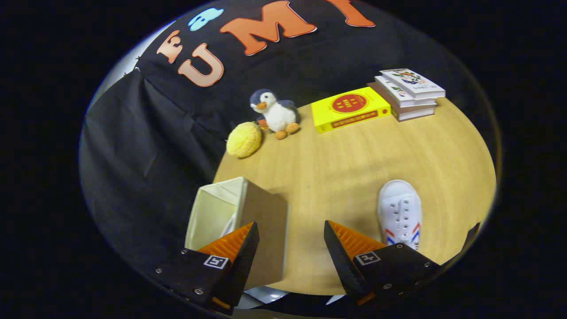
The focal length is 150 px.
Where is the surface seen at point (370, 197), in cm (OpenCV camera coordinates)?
(17.6, 7.8, 26.8)

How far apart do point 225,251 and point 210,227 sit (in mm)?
322

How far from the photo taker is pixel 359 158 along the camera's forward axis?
0.339 meters

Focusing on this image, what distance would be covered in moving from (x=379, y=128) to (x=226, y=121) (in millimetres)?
921

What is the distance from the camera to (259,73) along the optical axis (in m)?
0.561

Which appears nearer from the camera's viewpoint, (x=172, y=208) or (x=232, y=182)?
(x=232, y=182)

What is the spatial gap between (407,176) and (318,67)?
0.593 metres

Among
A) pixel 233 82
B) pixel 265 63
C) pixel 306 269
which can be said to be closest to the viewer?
pixel 306 269

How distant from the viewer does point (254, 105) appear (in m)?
0.465

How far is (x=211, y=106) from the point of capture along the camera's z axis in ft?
2.564

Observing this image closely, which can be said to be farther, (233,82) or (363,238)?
(233,82)

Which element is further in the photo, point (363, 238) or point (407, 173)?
point (407, 173)

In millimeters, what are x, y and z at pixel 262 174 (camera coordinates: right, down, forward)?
(-89, 36, 486)

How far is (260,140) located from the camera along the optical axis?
23.16 inches

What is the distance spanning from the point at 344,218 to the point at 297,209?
0.395ft

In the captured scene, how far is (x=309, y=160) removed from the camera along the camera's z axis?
0.420 metres

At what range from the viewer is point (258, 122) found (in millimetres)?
563

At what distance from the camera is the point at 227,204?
398mm

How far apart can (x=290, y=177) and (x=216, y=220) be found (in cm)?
26.3

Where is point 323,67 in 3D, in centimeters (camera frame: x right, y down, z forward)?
(15.2, -49.4, 48.6)

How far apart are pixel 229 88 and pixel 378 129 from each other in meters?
0.756

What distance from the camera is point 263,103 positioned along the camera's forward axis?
0.457 m

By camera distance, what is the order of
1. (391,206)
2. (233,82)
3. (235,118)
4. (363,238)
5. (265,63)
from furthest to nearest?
(235,118), (233,82), (265,63), (391,206), (363,238)
